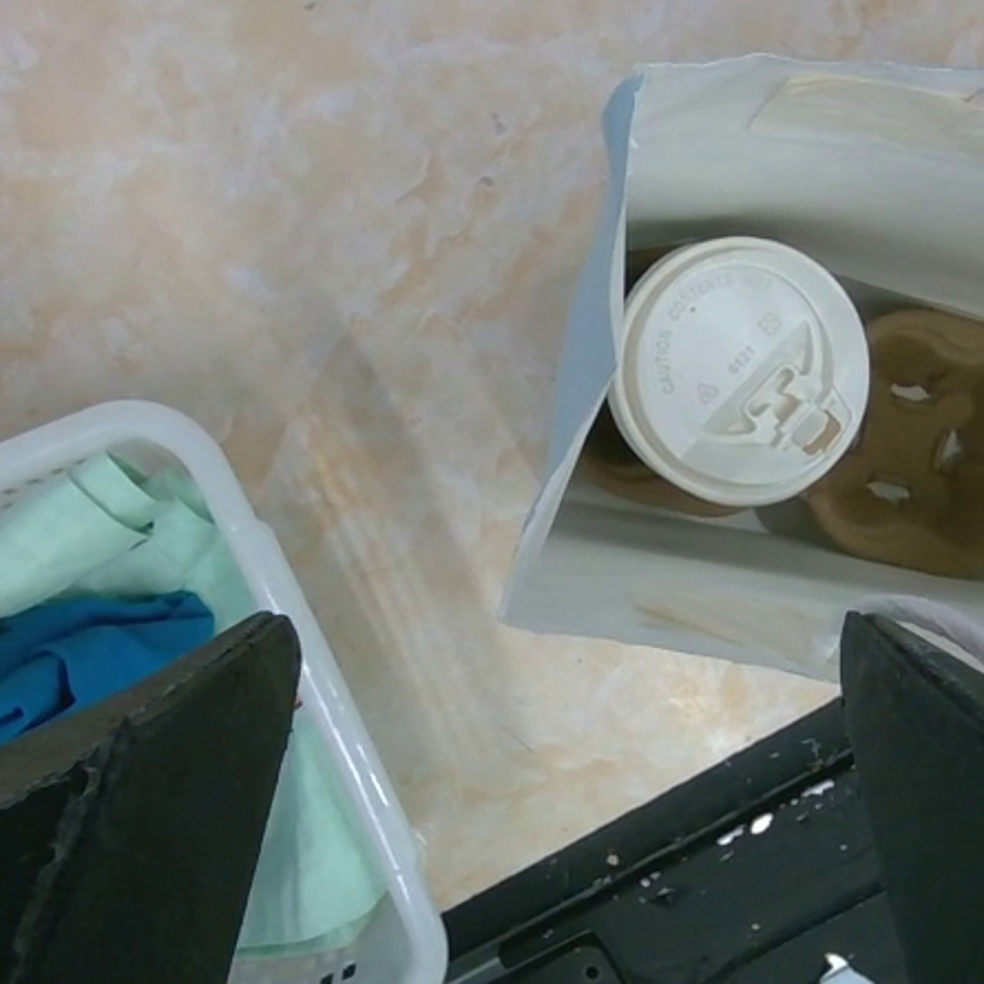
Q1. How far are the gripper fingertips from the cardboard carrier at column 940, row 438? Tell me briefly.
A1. My estimate: 0.342 meters.

